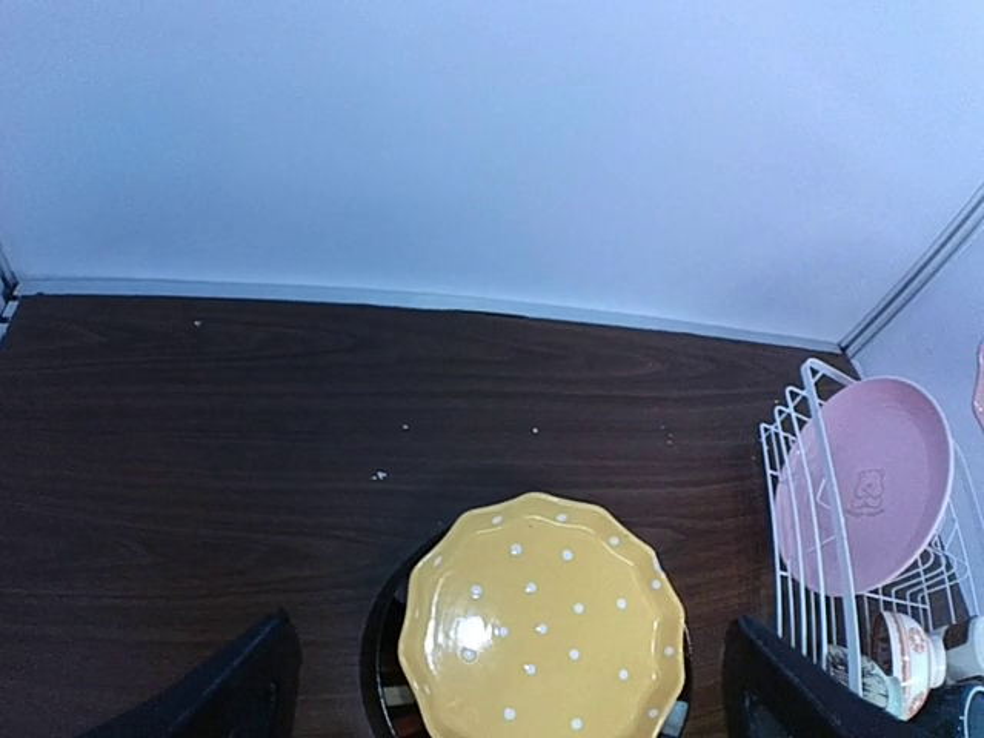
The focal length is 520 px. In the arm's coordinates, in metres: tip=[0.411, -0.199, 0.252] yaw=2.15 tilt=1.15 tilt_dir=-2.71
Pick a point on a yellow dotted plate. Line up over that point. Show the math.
Yellow dotted plate: pixel (545, 621)
Where the gripper would land: (394, 710)
Offset right in the picture ≈ 0.091 m
Offset up in the picture ≈ 0.065 m
Picture right, in the arm's axes = (cos(yaw), sin(yaw)) = (cos(2.15), sin(2.15)) = (-0.547, 0.837)
Picture up, in the arm's axes = (-sin(yaw), cos(yaw)) = (-0.837, -0.547)
Move = offset right × picture right + offset up × picture up = 0.091 × (-0.547, 0.837) + 0.065 × (-0.837, -0.547) = (-0.104, 0.041) m
New position = tip + move = (0.411, -0.199) + (-0.104, 0.041) = (0.307, -0.158) m
Length of the move = √((-0.104)² + 0.041²) = 0.112 m
Lined up before moving (within 0.02 m)? 0.112 ≥ 0.02, so no
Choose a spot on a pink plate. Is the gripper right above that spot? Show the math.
Pink plate: pixel (886, 426)
Where the gripper would land: (394, 710)
Offset right in the picture ≈ 0.378 m
Offset up in the picture ≈ 0.195 m
Picture right, in the arm's axes = (cos(yaw), sin(yaw)) = (cos(2.15), sin(2.15)) = (-0.547, 0.837)
Picture up, in the arm's axes = (-sin(yaw), cos(yaw)) = (-0.837, -0.547)
Move = offset right × picture right + offset up × picture up = 0.378 × (-0.547, 0.837) + 0.195 × (-0.837, -0.547) = (-0.370, 0.210) m
New position = tip + move = (0.411, -0.199) + (-0.370, 0.210) = (0.041, 0.011) m
Length of the move = √((-0.370)² + 0.210²) = 0.425 m
Lined up (within 0.02 m)? 0.425 ≥ 0.02, so no
